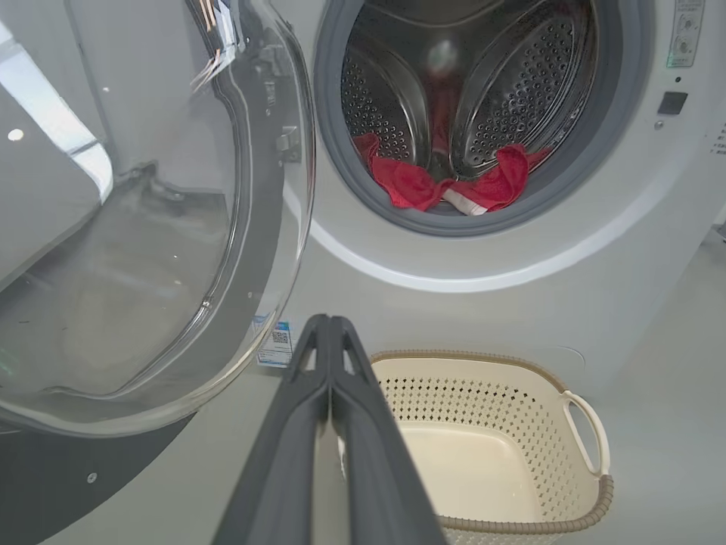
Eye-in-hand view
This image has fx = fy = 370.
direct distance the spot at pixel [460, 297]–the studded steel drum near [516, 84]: 44.0 cm
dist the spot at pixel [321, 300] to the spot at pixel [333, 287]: 3.3 cm
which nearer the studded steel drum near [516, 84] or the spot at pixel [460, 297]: the spot at pixel [460, 297]
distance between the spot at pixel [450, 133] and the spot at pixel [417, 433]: 56.1 cm
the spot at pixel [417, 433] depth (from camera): 57.2 cm
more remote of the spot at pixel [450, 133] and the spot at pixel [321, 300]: the spot at pixel [450, 133]
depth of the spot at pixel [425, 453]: 54.9 cm
